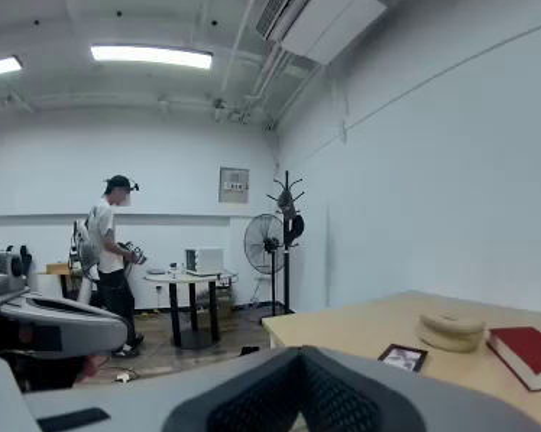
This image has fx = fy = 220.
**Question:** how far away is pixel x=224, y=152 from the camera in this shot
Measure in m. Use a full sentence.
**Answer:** Pixel x=224, y=152 lies at roughly 3.315 metres from the camera.

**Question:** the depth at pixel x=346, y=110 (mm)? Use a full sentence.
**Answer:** Pixel x=346, y=110 sits 1939 millimetres from the camera.

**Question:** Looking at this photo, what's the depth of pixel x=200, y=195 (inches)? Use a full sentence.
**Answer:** The camera sees pixel x=200, y=195 at a depth of 124.6 inches.

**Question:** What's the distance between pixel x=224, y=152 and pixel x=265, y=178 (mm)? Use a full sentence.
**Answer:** Pixel x=224, y=152 and pixel x=265, y=178 sit about 737 millimetres from each other.

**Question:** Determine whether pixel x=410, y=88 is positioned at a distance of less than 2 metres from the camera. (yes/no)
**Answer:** Yes

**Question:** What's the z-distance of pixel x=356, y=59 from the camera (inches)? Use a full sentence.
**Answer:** Looking through the camera, pixel x=356, y=59 is about 70.9 inches away.

